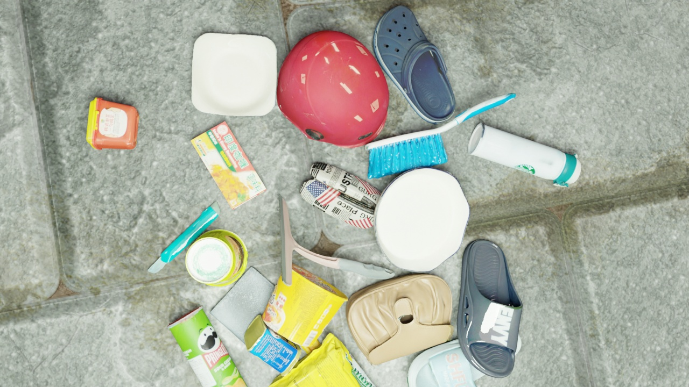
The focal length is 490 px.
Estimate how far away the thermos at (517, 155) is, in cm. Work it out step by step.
Edges: (469, 138), (579, 175)
True size across the line of sight ≈ 23.8 cm
Size in the image = √((579 − 469)² + (175 − 138)²) = 116 px
Depth = focal length × true size / size in the image = 490 × 23.8 / 116 = 100.5 cm
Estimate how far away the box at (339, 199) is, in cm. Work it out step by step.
Edges: (301, 185), (373, 220)
True size across the line of sight ≈ 15.9 cm
Size in the image = √((373 − 301)² + (220 − 185)²) = 80 px
Depth = focal length × true size / size in the image = 490 × 15.9 / 80 = 97.4 cm
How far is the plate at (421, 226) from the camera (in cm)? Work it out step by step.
Edges: (421, 167), (421, 272)
True size across the line of sight ≈ 20.3 cm
Size in the image = 272 − 167 = 105 px
Depth = focal length × true size / size in the image = 490 × 20.3 / 105 = 94.7 cm
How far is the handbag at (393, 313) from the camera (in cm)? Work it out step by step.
Edges: (349, 329), (452, 297)
True size across the line of sight ≈ 20.5 cm
Size in the image = √((452 − 349)² + (329 − 297)²) = 108 px
Depth = focal length × true size / size in the image = 490 × 20.5 / 108 = 93.0 cm
